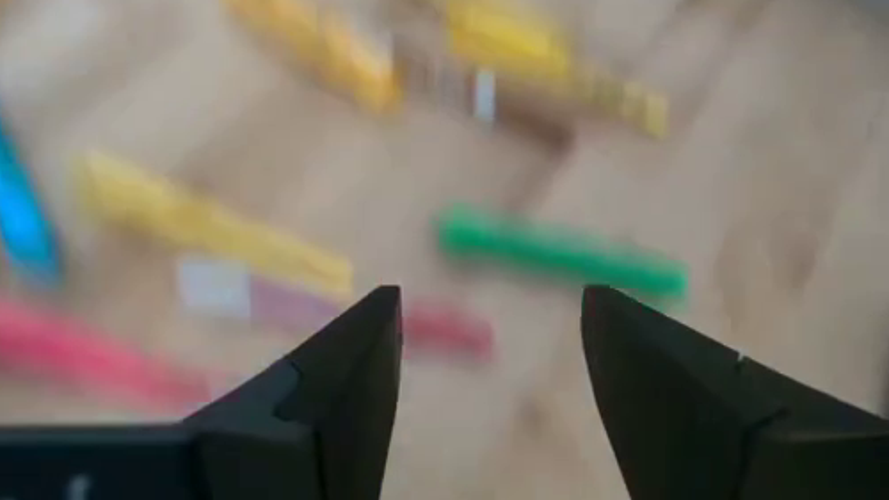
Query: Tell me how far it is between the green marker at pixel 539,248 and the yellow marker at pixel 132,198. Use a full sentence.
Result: The estimated distance from the yellow marker at pixel 132,198 to the green marker at pixel 539,248 is 198 mm.
